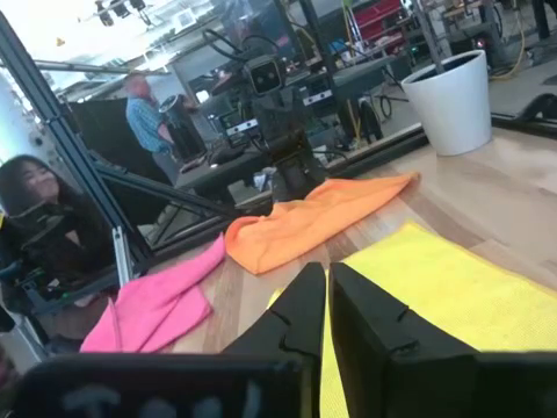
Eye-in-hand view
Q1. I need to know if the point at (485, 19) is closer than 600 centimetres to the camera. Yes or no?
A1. yes

